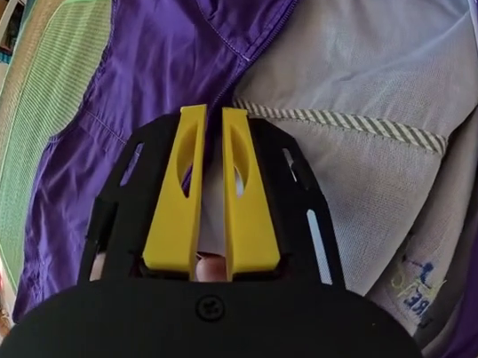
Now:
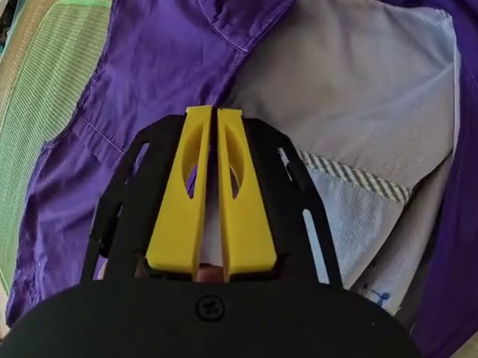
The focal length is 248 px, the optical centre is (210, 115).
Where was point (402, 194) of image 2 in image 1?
[439, 143]
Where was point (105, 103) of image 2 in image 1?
[110, 97]
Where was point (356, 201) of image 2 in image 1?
[389, 154]
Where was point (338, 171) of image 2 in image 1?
[366, 124]
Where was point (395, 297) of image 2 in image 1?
[440, 267]
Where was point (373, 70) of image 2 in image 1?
[388, 26]
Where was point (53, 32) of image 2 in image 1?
[59, 31]
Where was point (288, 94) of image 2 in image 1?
[301, 57]
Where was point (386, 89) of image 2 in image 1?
[404, 43]
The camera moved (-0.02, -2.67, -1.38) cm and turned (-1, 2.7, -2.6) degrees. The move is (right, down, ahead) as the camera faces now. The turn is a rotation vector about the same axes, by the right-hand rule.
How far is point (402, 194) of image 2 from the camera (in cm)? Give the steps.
In image 1: (439, 143)
Lens distortion: too large to triangulate
Estimated depth ≈ 10.9 cm
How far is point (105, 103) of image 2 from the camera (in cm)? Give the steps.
In image 1: (110, 97)
Lens distortion: too large to triangulate
Estimated depth ≈ 30.6 cm
